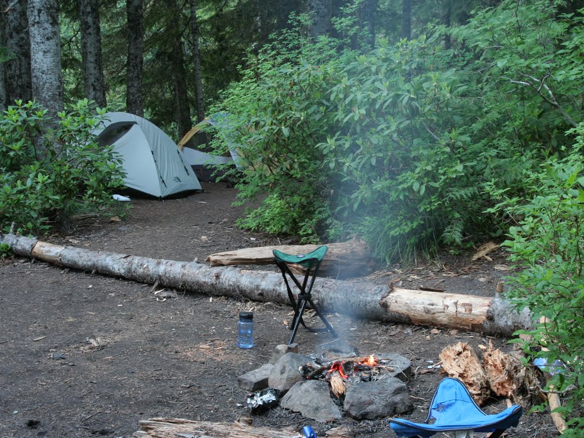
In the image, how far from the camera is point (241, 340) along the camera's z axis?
178 inches

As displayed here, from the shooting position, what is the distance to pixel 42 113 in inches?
333

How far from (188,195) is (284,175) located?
631 cm

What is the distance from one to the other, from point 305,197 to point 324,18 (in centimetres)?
420

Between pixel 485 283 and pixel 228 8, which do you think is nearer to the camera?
pixel 485 283

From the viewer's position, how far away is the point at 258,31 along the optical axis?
15.5 metres

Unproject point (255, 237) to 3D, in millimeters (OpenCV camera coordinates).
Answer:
(-571, 290, 8427)

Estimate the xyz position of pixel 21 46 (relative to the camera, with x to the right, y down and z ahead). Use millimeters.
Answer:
(-6103, -3890, 12070)

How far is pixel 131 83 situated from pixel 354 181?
10238 millimetres

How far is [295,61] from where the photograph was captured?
31.2ft

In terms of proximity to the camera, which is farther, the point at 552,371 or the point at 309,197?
the point at 309,197

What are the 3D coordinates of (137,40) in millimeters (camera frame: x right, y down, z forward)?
(-4232, -4880, 14719)

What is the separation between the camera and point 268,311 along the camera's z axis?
543cm

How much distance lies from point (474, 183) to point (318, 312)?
7.72ft

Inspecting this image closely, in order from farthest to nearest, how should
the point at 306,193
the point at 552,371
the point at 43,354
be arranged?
the point at 306,193 > the point at 43,354 > the point at 552,371

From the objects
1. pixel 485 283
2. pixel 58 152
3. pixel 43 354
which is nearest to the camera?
pixel 43 354

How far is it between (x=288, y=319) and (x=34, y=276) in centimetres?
357

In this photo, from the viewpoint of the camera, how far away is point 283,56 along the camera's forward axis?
313 inches

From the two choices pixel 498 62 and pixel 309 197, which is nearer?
pixel 498 62

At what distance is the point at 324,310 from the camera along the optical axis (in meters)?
5.16

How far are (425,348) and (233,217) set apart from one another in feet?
21.2

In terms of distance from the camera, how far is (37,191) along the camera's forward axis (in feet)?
27.0

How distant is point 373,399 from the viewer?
3.22 m
